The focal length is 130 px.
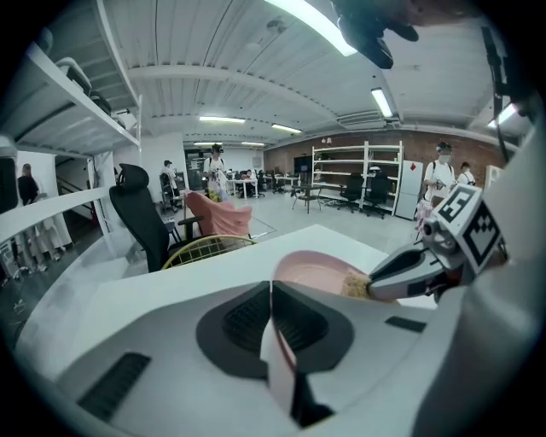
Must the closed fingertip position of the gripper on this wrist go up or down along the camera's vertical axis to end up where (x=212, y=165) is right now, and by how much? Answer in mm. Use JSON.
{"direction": "up", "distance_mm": 1053}

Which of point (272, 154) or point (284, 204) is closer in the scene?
point (284, 204)

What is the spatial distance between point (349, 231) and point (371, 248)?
7.395ft

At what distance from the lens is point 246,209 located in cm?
152.1

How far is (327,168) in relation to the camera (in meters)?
4.690

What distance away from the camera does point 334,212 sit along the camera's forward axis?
328.5 centimetres

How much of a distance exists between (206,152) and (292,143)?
12.883 ft

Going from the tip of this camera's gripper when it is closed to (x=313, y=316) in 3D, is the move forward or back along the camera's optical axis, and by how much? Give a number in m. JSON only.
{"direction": "back", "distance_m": 0.047}

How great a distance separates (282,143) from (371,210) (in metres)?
4.665

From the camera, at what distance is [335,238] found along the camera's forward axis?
0.427 metres

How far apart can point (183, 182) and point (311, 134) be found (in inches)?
214.18

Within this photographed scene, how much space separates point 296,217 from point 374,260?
8.856 ft

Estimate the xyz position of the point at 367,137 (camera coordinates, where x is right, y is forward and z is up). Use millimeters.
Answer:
(3274, 3399, 2798)

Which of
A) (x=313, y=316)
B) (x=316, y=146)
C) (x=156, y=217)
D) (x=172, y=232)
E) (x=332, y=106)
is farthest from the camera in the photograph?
(x=316, y=146)

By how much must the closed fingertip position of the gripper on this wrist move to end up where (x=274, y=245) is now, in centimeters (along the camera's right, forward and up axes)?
(0.0, 28.2, -2.7)

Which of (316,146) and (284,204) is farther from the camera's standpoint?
(316,146)

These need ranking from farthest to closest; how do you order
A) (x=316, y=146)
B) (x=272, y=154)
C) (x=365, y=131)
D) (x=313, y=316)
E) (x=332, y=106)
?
(x=272, y=154) > (x=316, y=146) > (x=365, y=131) > (x=332, y=106) > (x=313, y=316)

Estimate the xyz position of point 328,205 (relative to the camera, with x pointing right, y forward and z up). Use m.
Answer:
(1.810, 3.947, 0.452)

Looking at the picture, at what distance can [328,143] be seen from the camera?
415.8cm

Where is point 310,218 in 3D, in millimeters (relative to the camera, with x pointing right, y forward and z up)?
(878, 2884, 9)

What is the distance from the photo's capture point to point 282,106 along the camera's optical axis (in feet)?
9.442

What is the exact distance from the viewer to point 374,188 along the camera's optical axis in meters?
3.041

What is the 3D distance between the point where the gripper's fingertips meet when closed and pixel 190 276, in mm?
265

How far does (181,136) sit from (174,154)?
2.249 ft

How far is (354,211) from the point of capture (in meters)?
3.420

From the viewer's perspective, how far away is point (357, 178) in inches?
132.87

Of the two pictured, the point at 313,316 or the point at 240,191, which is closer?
the point at 313,316
